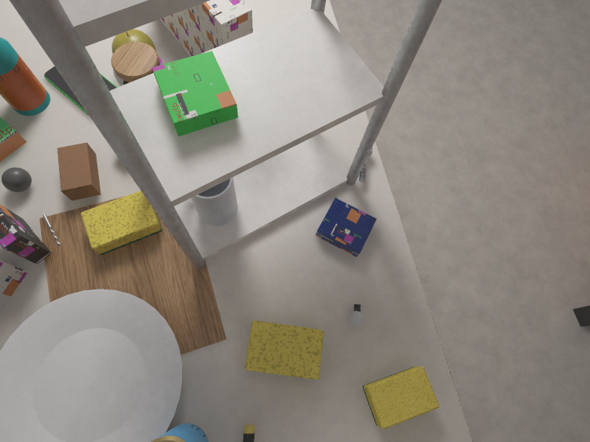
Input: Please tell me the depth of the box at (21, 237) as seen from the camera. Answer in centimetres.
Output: 55.5 cm
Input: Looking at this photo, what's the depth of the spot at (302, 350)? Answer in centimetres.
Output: 58.0 cm
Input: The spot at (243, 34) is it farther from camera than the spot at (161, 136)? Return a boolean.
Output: True
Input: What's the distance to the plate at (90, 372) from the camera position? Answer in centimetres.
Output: 57.2 cm
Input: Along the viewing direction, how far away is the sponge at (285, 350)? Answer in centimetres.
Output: 57.8 cm
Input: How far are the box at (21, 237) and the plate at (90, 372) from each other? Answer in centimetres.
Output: 21.7 cm
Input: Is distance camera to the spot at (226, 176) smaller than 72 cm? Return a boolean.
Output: True
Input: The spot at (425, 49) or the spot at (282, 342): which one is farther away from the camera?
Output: The spot at (425, 49)
